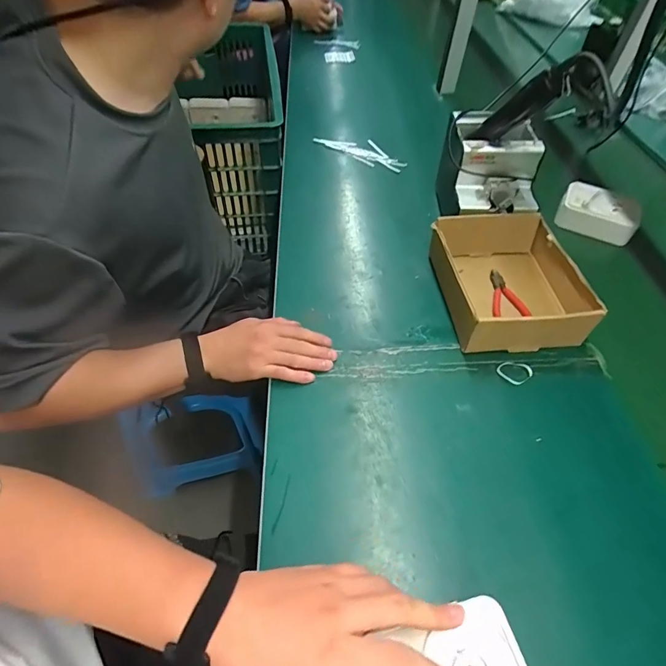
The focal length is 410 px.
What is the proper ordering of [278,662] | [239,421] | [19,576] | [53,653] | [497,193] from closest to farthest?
[278,662] → [19,576] → [53,653] → [497,193] → [239,421]

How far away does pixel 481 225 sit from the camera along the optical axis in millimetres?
649

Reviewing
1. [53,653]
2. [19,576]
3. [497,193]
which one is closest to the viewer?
[19,576]

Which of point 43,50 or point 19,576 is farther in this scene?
point 43,50

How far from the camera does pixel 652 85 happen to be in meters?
1.056

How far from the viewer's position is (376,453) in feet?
1.544

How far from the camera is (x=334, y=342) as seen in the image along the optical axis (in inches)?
22.28

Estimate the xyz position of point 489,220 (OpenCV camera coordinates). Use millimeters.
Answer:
(247, -178, 647)

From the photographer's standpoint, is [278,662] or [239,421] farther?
[239,421]

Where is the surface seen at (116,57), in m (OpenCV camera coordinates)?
(-0.226, -0.288, 0.429)

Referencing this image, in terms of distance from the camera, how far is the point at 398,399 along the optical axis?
51.6cm

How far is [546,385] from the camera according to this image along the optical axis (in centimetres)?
52.6

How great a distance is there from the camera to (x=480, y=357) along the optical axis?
55.4 centimetres

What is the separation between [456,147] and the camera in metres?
0.667

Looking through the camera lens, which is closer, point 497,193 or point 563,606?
point 563,606

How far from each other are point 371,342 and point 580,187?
20.06 inches

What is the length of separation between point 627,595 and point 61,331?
60.9 centimetres

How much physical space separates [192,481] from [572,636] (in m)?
0.926

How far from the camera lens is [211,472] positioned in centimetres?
108.0

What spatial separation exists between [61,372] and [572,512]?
0.560 meters

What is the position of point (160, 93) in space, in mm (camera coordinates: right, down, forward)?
(-215, -299, 514)

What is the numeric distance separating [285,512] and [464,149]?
559 mm

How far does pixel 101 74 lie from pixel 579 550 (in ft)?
2.365
